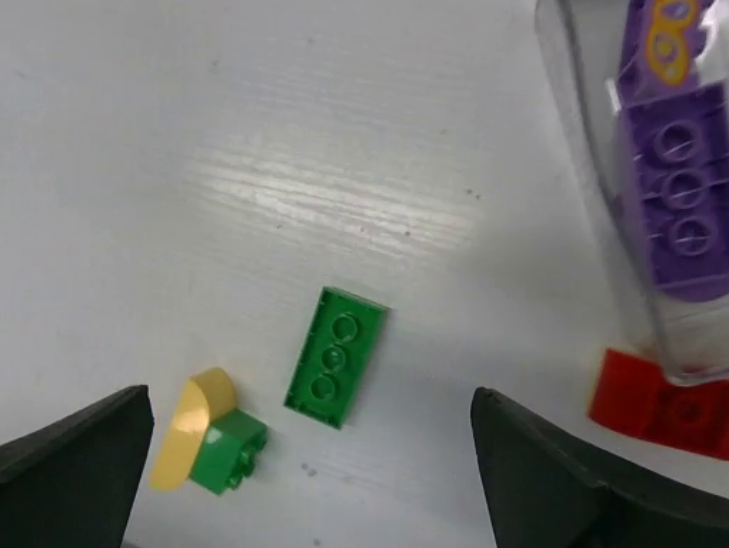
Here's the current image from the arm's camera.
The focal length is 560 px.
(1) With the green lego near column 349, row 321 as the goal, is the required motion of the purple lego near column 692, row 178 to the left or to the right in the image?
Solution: Left.
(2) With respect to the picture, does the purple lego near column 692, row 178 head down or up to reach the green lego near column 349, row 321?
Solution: Down.
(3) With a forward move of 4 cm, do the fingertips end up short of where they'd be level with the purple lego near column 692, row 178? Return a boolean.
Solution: True
